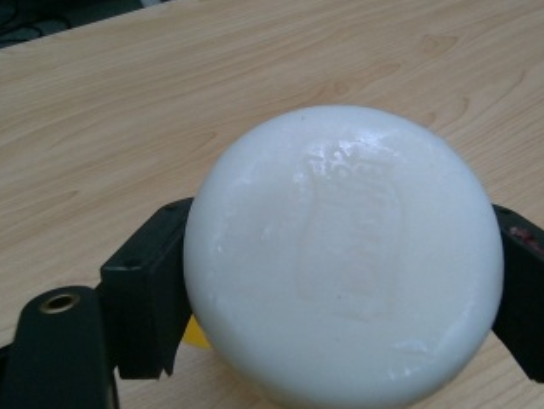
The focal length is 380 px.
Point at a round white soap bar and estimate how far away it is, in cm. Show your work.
Pixel: (343, 264)
Endpoints: (184, 257), (501, 257)
Size in pixels = 501 - 184 = 317 px
Real size ~ 6.2 cm
Depth = focal length * real size / size in pixels = 380 * 6.2 / 317 = 7.4 cm
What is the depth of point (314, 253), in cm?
7.0
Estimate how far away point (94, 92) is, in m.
0.291
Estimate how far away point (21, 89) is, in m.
0.291
